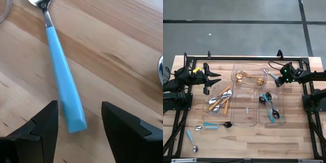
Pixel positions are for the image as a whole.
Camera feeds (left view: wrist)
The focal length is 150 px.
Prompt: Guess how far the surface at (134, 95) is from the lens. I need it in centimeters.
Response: 11.7 cm

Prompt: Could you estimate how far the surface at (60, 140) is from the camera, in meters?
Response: 0.114 m

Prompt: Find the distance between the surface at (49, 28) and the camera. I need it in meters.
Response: 0.127 m

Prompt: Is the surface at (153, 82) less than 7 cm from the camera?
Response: nope

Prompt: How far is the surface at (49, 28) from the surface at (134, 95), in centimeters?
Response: 9.1 cm

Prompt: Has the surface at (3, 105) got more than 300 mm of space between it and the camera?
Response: nope

